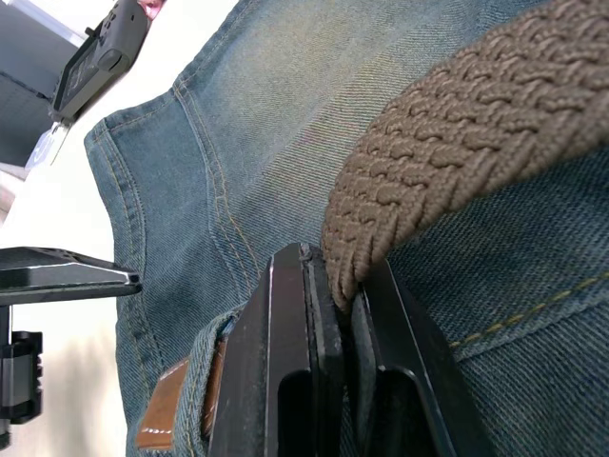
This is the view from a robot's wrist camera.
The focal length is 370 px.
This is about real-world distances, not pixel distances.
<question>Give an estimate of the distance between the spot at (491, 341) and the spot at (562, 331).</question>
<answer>0.5 inches</answer>
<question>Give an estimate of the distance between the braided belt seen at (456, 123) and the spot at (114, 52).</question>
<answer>20.3 inches</answer>
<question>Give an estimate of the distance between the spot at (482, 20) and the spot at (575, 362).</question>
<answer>3.8 inches</answer>
